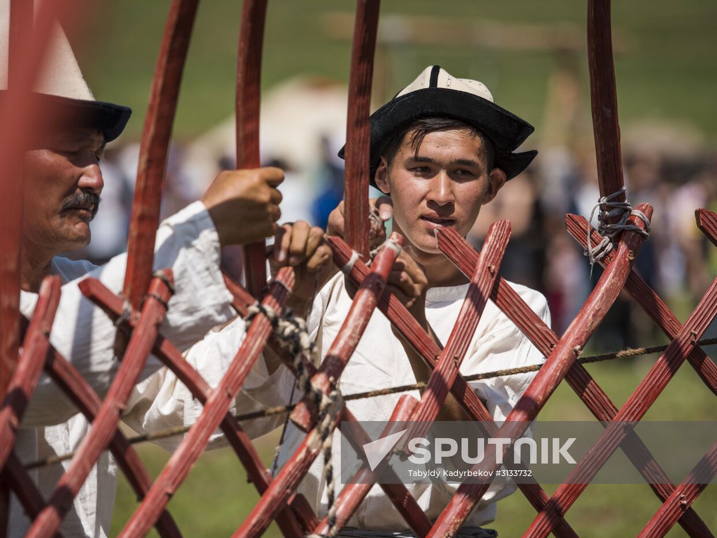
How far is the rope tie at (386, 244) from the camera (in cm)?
703.9
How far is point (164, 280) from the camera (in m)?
6.889
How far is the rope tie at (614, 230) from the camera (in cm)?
716.6
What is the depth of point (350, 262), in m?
7.025
